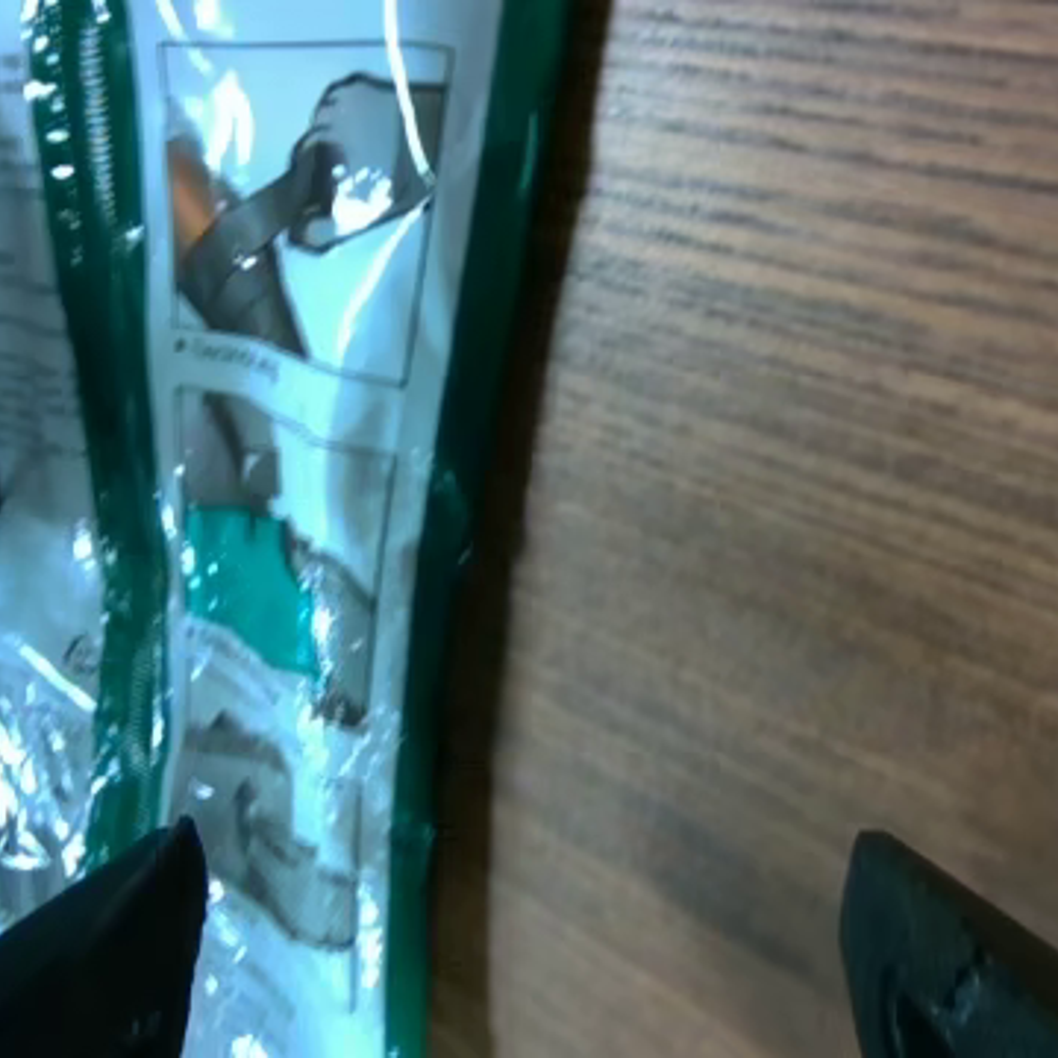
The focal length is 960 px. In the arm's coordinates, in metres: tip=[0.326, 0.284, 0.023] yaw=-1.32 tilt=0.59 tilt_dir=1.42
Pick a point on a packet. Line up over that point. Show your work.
Packet: at (227, 174)
Where the gripper would land: (663, 749)
Gap right in the picture ≈ -0.061 m
Gap up in the picture ≈ 0.073 m
Picture right, in the arm's axes = (cos(yaw), sin(yaw)) = (cos(-1.32), sin(-1.32)) = (0.248, -0.969)
Picture up, in the arm's axes = (-sin(yaw), cos(yaw)) = (0.969, 0.248)
Move = gap right × picture right + gap up × picture up = -0.061 × (0.248, -0.969) + 0.073 × (0.969, 0.248) = (0.056, 0.077) m
Target = tip + move = (0.326, 0.284) + (0.056, 0.077) = (0.382, 0.361) m
Length of the move = √(0.056² + 0.077²) = 0.095 m
Lined up to begin with (within 0.02 m)? 0.095 ≥ 0.02, so no
